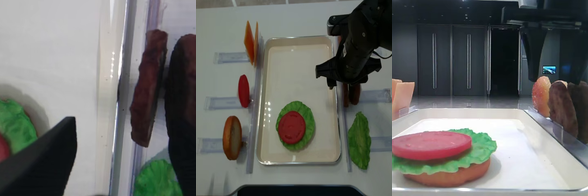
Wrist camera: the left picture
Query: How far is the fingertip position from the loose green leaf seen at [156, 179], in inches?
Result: Approximately 4.7 inches
